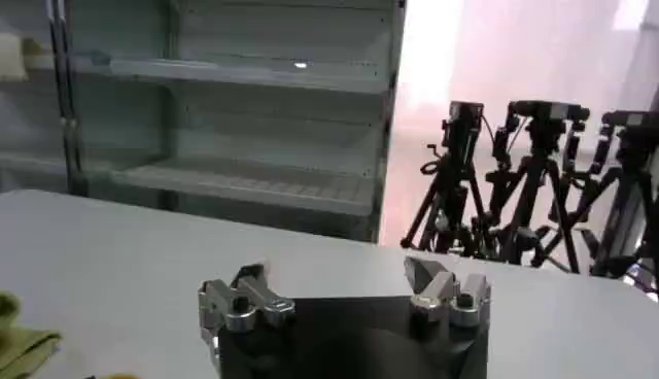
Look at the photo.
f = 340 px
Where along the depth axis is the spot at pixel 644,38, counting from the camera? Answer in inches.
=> 51.4 inches
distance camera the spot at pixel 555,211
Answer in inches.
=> 46.7 inches
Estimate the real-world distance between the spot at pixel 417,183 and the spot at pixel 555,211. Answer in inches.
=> 19.3 inches
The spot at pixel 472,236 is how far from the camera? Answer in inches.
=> 44.0 inches
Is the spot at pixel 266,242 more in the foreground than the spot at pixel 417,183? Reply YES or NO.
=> YES
